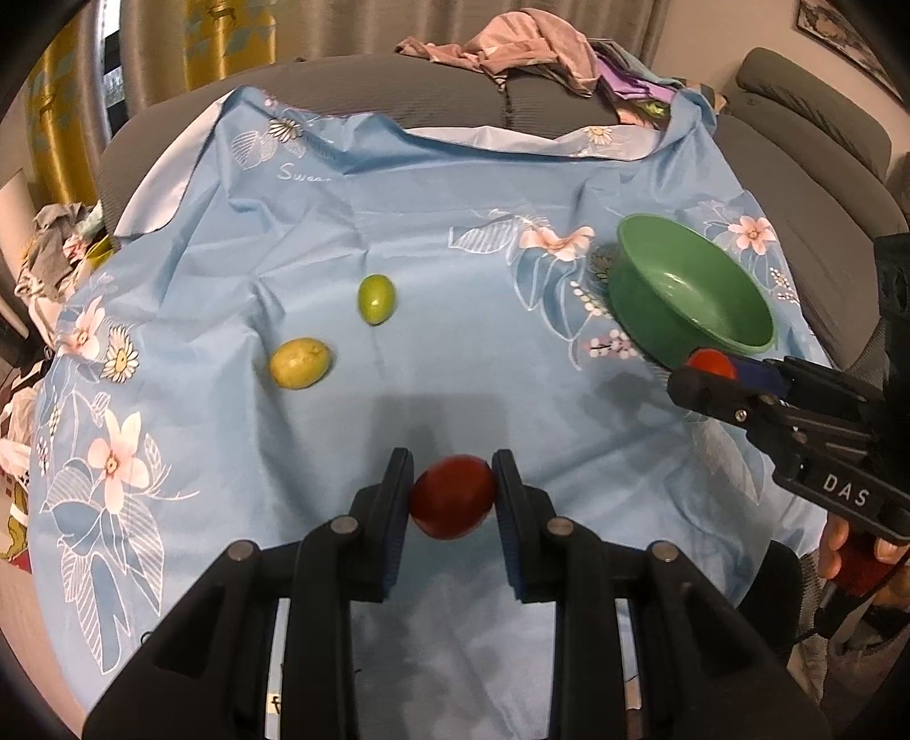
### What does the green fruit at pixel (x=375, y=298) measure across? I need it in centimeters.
I'd put it at 3.2 cm.

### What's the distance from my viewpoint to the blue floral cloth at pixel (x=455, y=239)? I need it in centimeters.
About 33.1 cm from the camera.

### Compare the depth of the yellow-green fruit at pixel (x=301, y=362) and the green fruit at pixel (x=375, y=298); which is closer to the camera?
The nearer one is the yellow-green fruit.

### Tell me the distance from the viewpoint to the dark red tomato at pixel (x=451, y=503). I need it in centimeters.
9.9 cm, roughly.

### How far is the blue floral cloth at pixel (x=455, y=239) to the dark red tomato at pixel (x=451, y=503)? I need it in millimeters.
Somewhere around 288 mm.

